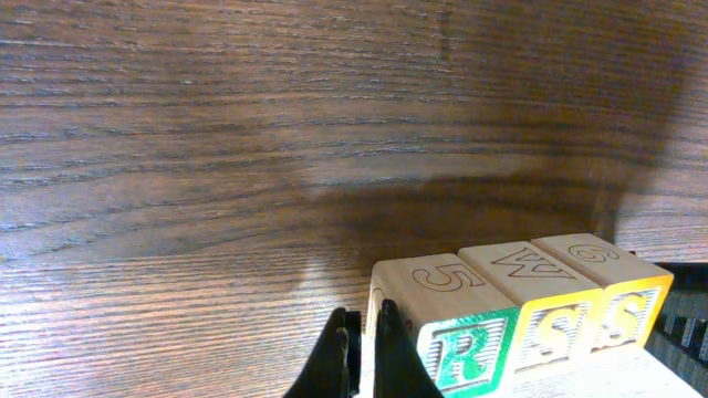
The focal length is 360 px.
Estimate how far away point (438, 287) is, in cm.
9.8
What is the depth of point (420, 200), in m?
0.11
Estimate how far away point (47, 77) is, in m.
0.07
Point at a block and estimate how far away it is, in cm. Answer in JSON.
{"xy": [458, 314], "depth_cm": 8.8}
